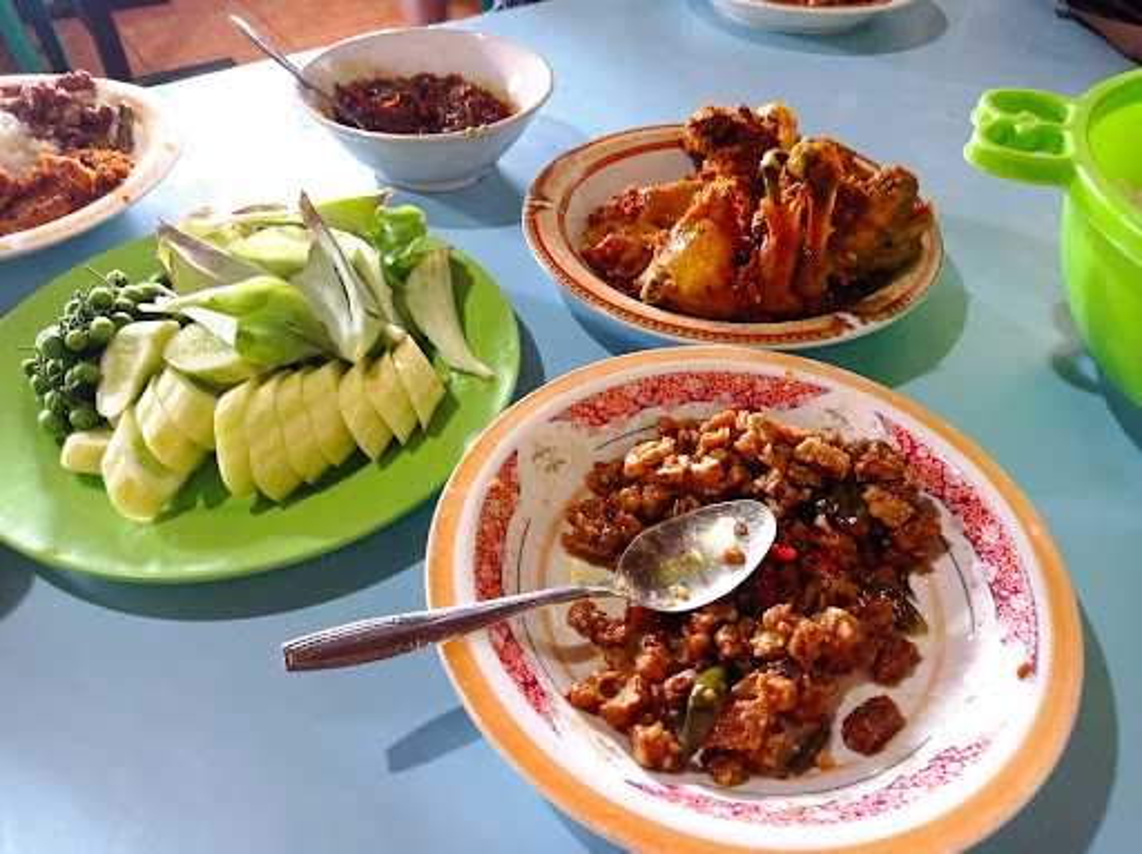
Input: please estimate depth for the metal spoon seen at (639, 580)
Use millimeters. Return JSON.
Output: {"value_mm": 496}
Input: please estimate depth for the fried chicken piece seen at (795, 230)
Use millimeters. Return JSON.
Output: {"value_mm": 601}
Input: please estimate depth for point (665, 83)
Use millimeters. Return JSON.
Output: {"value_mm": 848}
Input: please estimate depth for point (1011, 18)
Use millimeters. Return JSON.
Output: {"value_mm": 946}
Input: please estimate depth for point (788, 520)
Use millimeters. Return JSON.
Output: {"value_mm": 505}
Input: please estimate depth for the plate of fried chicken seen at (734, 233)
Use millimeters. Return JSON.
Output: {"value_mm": 618}
